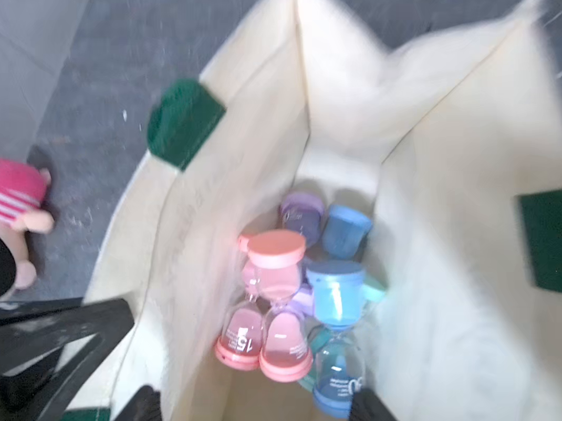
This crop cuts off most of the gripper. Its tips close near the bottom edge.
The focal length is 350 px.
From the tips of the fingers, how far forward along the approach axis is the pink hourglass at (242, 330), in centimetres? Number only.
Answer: 14.6
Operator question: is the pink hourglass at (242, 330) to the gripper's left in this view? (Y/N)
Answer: Y
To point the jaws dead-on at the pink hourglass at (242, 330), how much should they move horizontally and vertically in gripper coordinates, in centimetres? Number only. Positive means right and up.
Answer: -1.7, -12.3
